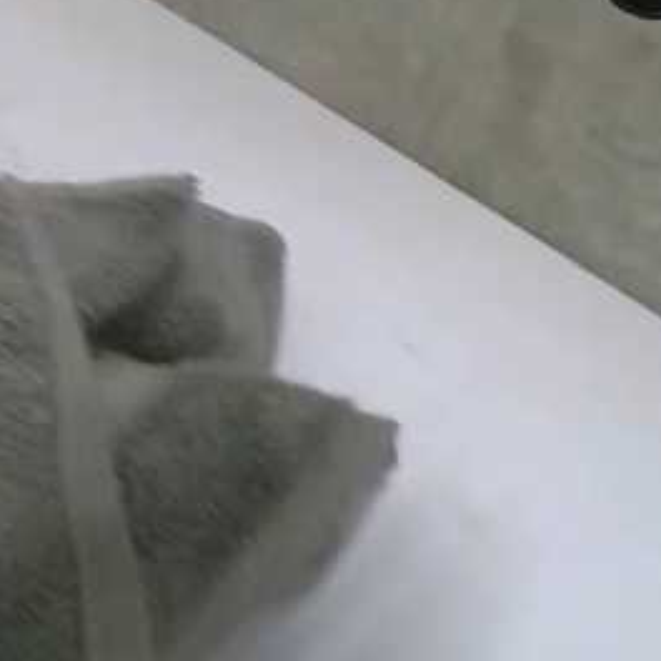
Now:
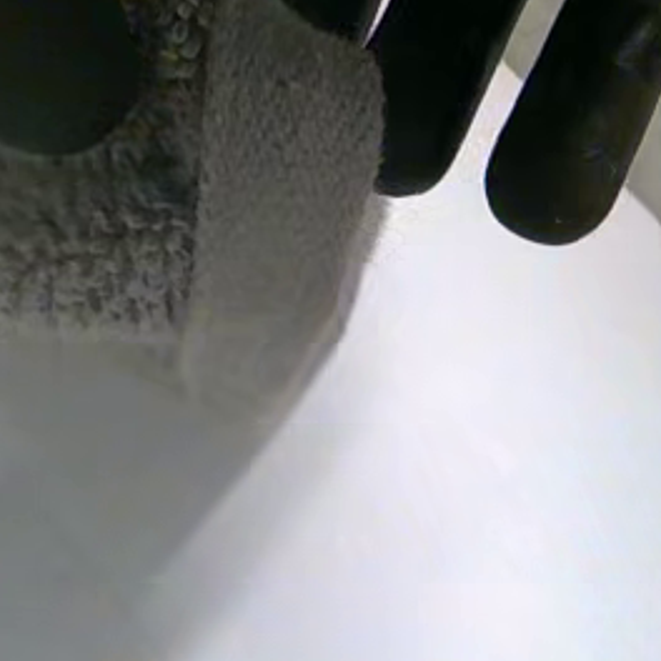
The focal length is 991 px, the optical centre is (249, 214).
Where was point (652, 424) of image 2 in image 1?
out of view
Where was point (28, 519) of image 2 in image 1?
out of view
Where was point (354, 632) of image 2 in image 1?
out of view
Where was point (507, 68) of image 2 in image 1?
out of view
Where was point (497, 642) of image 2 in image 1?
out of view
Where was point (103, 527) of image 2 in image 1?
out of view
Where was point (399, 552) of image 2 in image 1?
out of view
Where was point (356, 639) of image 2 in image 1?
out of view
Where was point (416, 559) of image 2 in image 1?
out of view
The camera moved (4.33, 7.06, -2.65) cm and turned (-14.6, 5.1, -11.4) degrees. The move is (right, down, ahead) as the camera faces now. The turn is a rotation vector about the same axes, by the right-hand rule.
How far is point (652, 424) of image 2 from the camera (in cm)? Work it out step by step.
Same point in image 1: out of view, so can't triangulate
Estimated depth ~ 48.1 cm
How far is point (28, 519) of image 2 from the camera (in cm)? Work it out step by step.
Same point in image 1: out of view, so can't triangulate
Estimated depth ~ 25.1 cm
